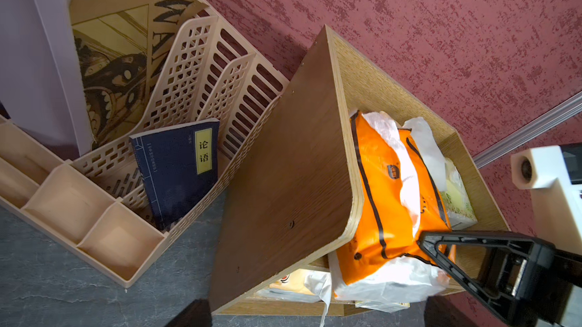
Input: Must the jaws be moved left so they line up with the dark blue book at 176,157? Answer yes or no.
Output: Yes
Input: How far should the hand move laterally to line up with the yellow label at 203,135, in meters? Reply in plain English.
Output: Taken left-right from the claw, the yellow label at 203,135 is located 0.202 meters left.
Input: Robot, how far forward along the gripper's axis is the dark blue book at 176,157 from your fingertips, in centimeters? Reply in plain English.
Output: The approach-axis offset between the TCP and the dark blue book at 176,157 is 29.4 centimeters.
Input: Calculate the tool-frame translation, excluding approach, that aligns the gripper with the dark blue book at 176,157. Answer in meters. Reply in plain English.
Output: The sideways and vertical offset from the gripper's axis to the dark blue book at 176,157 is 0.239 meters left and 0.052 meters down.
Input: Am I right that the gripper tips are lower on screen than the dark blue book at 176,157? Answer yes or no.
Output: Yes.
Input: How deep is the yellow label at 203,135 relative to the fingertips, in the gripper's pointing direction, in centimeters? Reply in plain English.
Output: Along where the gripper points, the separation between its tips and the yellow label at 203,135 is 32.7 centimeters.
